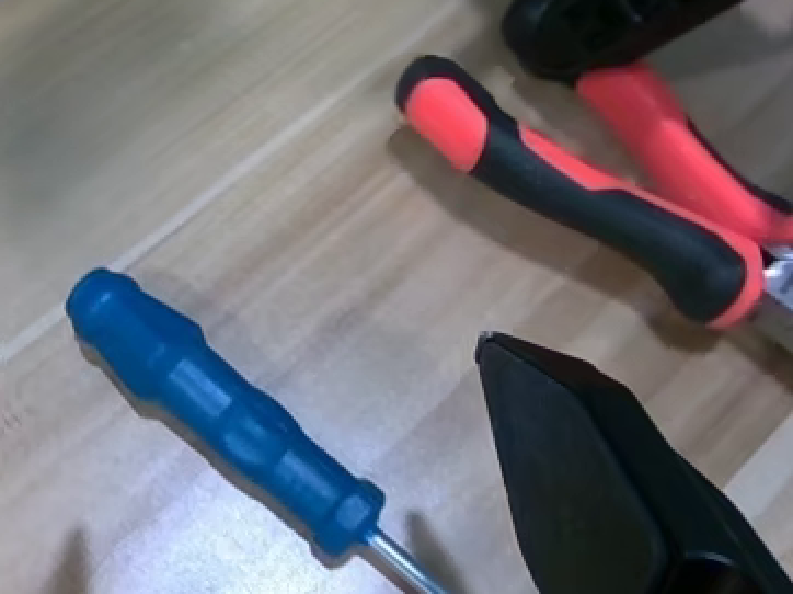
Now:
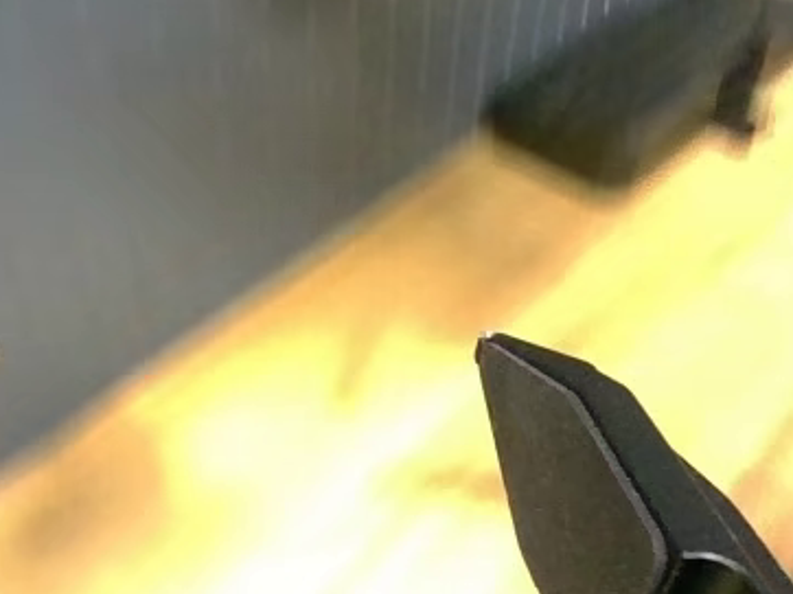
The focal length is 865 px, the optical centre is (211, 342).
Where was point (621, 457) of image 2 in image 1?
on the gripper
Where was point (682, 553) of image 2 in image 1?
on the gripper
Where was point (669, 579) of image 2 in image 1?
on the gripper
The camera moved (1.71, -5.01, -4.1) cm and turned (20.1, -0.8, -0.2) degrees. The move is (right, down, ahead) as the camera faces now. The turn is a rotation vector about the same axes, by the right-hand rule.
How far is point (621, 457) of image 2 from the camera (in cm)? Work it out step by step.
Match in image 1: it moves with the camera, so can't triangulate
Depth ≈ 9.1 cm
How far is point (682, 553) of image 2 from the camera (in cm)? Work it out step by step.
Match in image 1: it moves with the camera, so can't triangulate
Depth ≈ 7.9 cm
